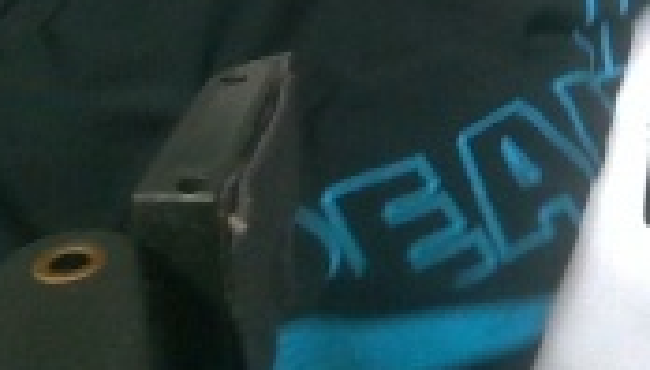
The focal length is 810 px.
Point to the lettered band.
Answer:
[483,192]

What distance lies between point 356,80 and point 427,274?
59 mm

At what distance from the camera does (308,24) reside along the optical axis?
0.234 meters

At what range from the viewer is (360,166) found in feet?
0.673

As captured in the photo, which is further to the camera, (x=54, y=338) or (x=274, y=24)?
(x=274, y=24)

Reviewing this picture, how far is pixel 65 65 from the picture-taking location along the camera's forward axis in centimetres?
23.2

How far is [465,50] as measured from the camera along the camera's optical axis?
0.222 metres

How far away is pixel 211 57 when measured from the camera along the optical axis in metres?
0.230

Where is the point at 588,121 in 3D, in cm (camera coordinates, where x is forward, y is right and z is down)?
(20.9, 7.0, -1.7)

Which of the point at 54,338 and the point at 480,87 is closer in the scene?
the point at 54,338

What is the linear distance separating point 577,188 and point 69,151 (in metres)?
0.130

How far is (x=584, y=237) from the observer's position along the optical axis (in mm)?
198

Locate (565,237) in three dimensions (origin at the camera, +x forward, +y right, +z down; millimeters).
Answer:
(194, 58, 12)

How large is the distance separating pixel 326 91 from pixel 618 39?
86 millimetres

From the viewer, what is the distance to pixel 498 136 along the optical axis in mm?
206

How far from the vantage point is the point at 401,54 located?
0.224m

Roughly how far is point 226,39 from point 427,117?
0.064m
